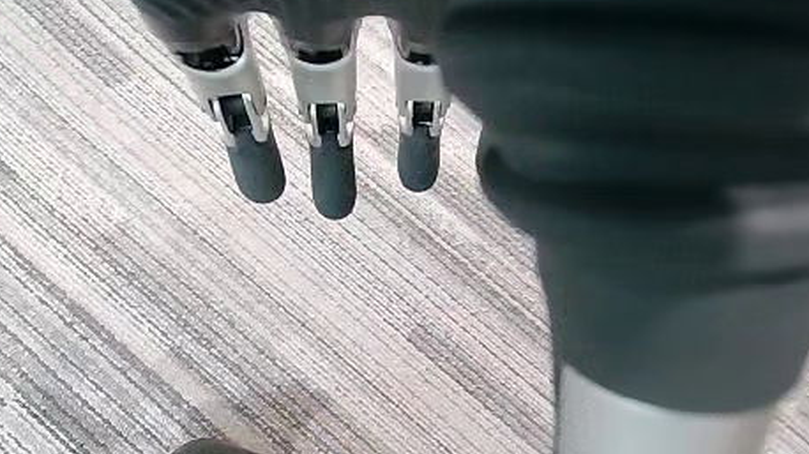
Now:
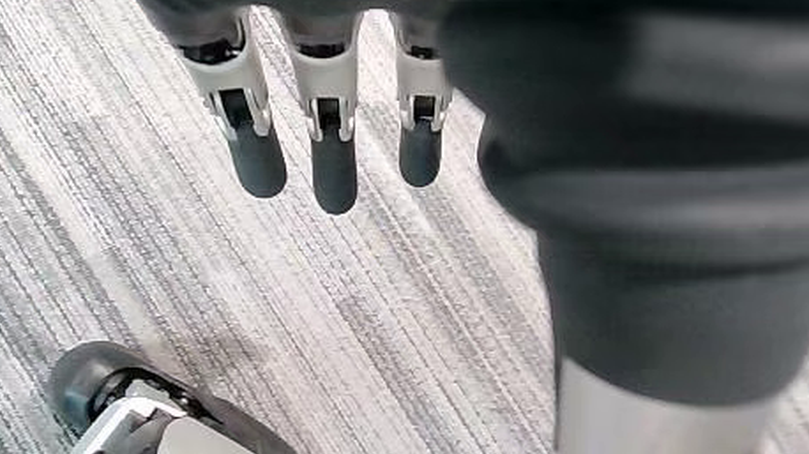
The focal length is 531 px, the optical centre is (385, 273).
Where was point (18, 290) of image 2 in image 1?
[95, 418]
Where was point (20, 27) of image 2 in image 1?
[21, 158]
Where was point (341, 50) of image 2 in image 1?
on the gripper
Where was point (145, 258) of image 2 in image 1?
[208, 348]
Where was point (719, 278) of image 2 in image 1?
on the gripper
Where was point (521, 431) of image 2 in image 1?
hidden
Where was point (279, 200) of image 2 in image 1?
[320, 251]
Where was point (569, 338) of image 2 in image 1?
on the gripper
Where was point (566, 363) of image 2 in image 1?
on the gripper
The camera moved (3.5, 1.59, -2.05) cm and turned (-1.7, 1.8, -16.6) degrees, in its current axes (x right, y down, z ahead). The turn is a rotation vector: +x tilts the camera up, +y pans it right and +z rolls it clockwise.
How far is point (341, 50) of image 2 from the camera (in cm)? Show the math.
Same point in image 1: it moves with the camera, so can't triangulate
Estimated depth: about 12.1 cm
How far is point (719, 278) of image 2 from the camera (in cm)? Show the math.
Same point in image 1: it moves with the camera, so can't triangulate
Estimated depth: about 4.9 cm
